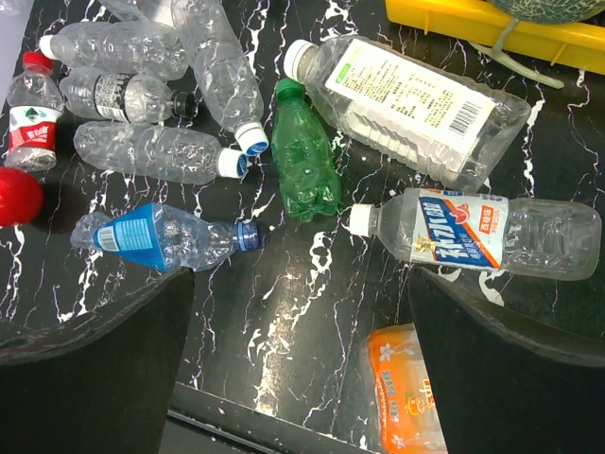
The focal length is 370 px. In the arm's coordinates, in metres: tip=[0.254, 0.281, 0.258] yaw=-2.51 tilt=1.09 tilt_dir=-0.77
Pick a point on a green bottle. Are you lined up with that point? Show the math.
Green bottle: at (309, 180)
Spot straight below the gripper: (378, 292)
Gap right in the picture ≈ -0.050 m
Gap up in the picture ≈ 0.102 m
Picture right, in the arm's axes = (cos(yaw), sin(yaw)) = (cos(-2.51), sin(-2.51)) = (-0.807, -0.590)
Picture up, in the arm's axes = (-sin(yaw), cos(yaw)) = (0.590, -0.807)
Move = gap right · picture right + gap up · picture up = -0.050 · (-0.807, -0.590) + 0.102 · (0.590, -0.807) = (0.101, -0.053) m
New position = tip + move = (0.254, 0.281) + (0.101, -0.053) = (0.355, 0.228) m
Length of the move = √(0.101² + (-0.053)²) = 0.114 m
Lined up (within 0.02 m)? 0.114 ≥ 0.02, so no
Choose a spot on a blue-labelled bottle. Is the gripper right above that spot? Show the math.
Blue-labelled bottle: at (161, 236)
Spot straight below the gripper: (378, 292)
Gap right in the picture ≈ -0.221 m
Gap up in the picture ≈ 0.062 m
Picture right, in the arm's axes = (cos(yaw), sin(yaw)) = (cos(-2.51), sin(-2.51)) = (-0.807, -0.590)
Picture up, in the arm's axes = (-sin(yaw), cos(yaw)) = (0.590, -0.807)
Move = gap right · picture right + gap up · picture up = -0.221 · (-0.807, -0.590) + 0.062 · (0.590, -0.807) = (0.215, 0.080) m
New position = tip + move = (0.254, 0.281) + (0.215, 0.080) = (0.469, 0.361) m
Length of the move = √(0.215² + 0.080²) = 0.229 m
Lined up (within 0.02 m)? 0.229 ≥ 0.02, so no
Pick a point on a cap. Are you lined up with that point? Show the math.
Cap: at (250, 136)
Spot straight below the gripper: (378, 292)
Gap right in the picture ≈ -0.119 m
Gap up in the picture ≈ 0.163 m
Picture right, in the arm's axes = (cos(yaw), sin(yaw)) = (cos(-2.51), sin(-2.51)) = (-0.807, -0.590)
Picture up, in the arm's axes = (-sin(yaw), cos(yaw)) = (0.590, -0.807)
Move = gap right · picture right + gap up · picture up = -0.119 · (-0.807, -0.590) + 0.163 · (0.590, -0.807) = (0.192, -0.061) m
New position = tip + move = (0.254, 0.281) + (0.192, -0.061) = (0.446, 0.220) m
Length of the move = √(0.192² + (-0.061)²) = 0.201 m
Lined up (within 0.02 m)? 0.201 ≥ 0.02, so no
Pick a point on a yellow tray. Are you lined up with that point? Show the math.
Yellow tray: at (572, 44)
Spot straight below the gripper: (378, 292)
Gap right in the picture ≈ 0.181 m
Gap up in the picture ≈ 0.205 m
Picture right, in the arm's axes = (cos(yaw), sin(yaw)) = (cos(-2.51), sin(-2.51)) = (-0.807, -0.590)
Picture up, in the arm's axes = (-sin(yaw), cos(yaw)) = (0.590, -0.807)
Move = gap right · picture right + gap up · picture up = 0.181 · (-0.807, -0.590) + 0.205 · (0.590, -0.807) = (-0.025, -0.272) m
New position = tip + move = (0.254, 0.281) + (-0.025, -0.272) = (0.229, 0.009) m
Length of the move = √((-0.025)² + (-0.272)²) = 0.273 m
Lined up (within 0.02 m)? 0.273 ≥ 0.02, so no
